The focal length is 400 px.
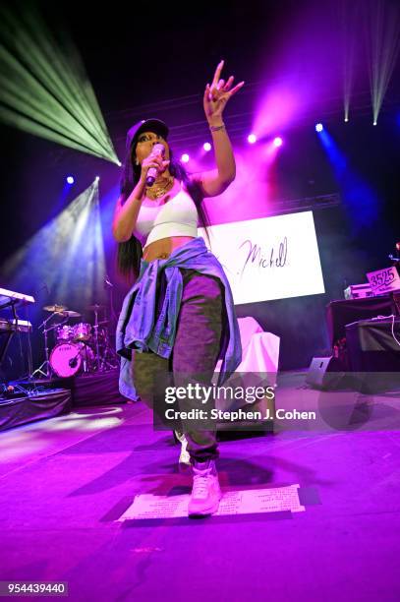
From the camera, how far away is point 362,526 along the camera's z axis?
1.17m

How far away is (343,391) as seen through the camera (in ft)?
15.2

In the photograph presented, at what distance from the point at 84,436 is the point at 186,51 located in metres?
5.67

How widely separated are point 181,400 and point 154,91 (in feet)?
21.6

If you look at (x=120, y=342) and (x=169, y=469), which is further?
(x=169, y=469)

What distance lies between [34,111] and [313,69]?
4665 millimetres

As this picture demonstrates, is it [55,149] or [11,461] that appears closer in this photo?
[11,461]

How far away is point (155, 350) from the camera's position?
1.61m

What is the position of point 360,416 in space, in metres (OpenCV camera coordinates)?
(1.20, 0.86, 2.97)

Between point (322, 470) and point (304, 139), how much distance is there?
8045 mm

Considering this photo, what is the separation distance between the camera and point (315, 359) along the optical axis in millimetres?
5379

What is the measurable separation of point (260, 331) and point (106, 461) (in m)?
1.45

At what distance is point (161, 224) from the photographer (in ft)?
5.74

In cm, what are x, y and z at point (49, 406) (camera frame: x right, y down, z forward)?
(-193, 136, 509)

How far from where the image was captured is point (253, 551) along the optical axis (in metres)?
1.09

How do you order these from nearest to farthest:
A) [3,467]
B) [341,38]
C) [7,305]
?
[3,467]
[7,305]
[341,38]

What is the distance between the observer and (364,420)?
2.81 m

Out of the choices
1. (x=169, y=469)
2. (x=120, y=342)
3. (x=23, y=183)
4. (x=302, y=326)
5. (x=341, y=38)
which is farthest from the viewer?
(x=302, y=326)

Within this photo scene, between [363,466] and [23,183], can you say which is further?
[23,183]

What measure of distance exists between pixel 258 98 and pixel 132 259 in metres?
6.38

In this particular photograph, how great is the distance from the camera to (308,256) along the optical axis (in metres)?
8.33

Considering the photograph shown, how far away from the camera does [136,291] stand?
1.73m

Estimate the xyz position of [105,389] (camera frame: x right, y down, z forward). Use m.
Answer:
(-1.46, 1.36, 6.15)
